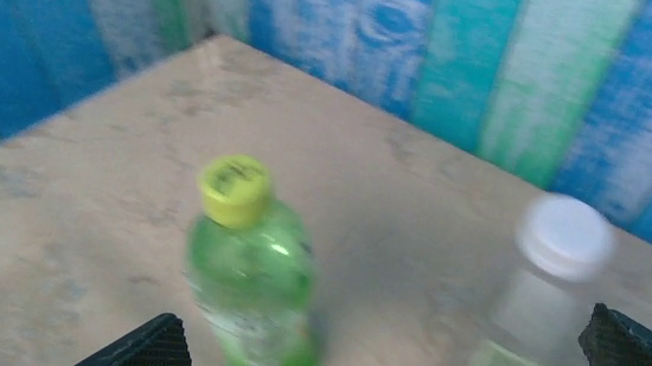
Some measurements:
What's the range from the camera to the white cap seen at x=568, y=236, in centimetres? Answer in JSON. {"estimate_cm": 22.2}
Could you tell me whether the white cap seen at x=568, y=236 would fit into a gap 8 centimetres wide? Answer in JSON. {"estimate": true}
